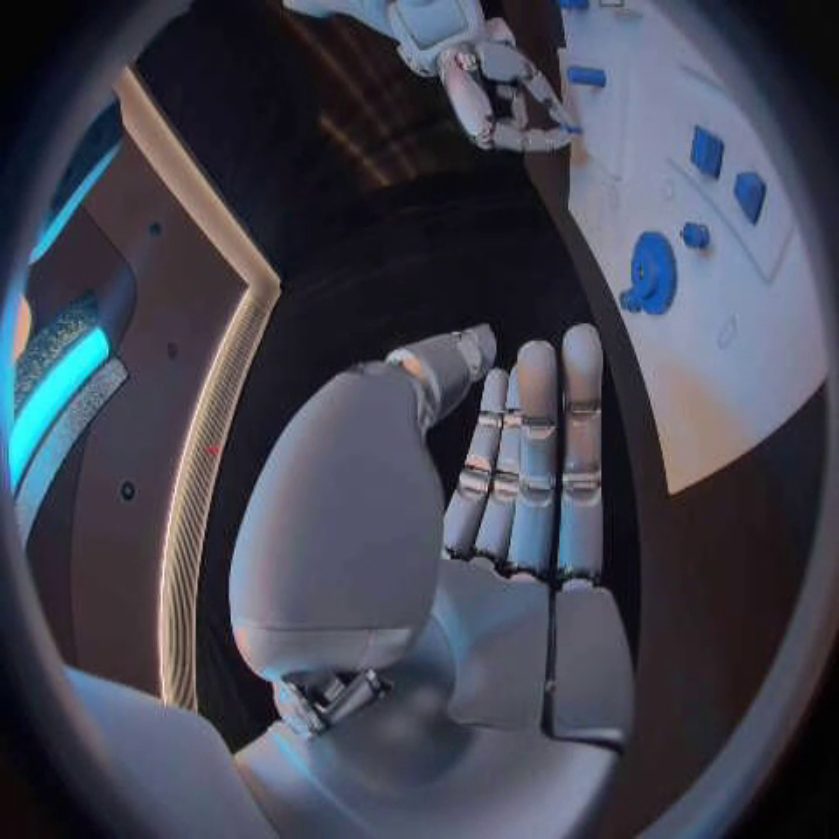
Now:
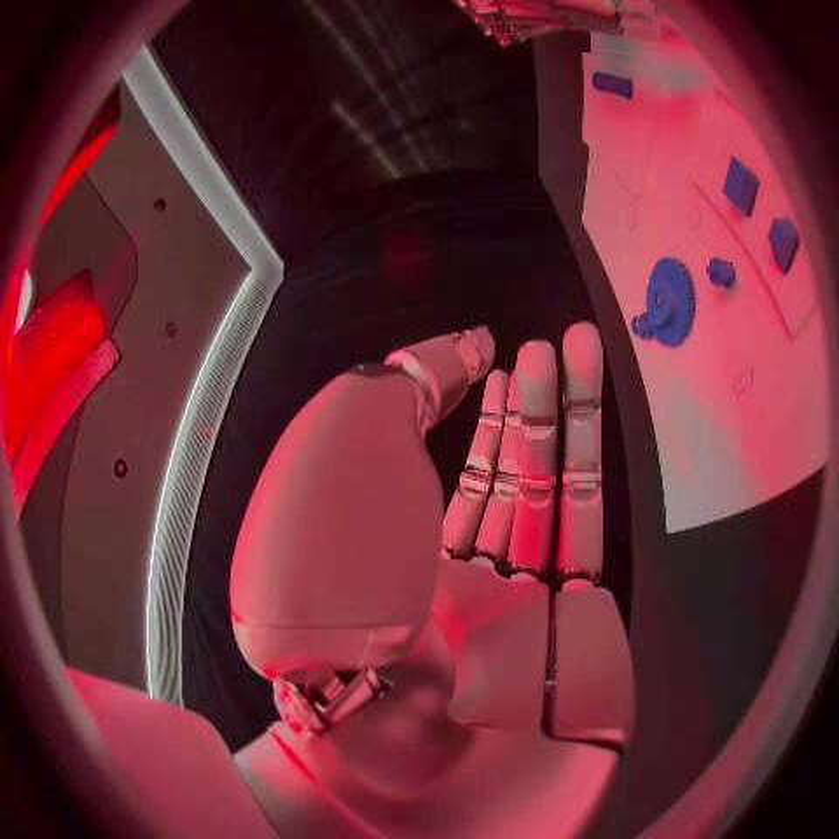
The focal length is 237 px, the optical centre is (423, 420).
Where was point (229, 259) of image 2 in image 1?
[226, 277]
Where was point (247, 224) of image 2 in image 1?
[242, 242]
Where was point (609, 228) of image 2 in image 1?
[593, 212]
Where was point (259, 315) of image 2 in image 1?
[258, 331]
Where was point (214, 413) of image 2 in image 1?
[217, 430]
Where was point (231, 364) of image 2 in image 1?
[233, 380]
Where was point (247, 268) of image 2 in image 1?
[244, 285]
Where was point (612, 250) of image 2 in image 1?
[598, 234]
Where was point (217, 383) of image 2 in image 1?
[220, 400]
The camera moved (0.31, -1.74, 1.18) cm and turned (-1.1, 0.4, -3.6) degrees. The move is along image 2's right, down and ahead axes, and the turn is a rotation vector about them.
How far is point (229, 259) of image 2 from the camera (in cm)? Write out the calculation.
In image 1: (226, 277)
Lens distortion: too large to triangulate
Estimated depth ≈ 118.7 cm
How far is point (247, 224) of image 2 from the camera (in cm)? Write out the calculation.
In image 1: (242, 242)
Lens distortion: too large to triangulate
Estimated depth ≈ 130.0 cm
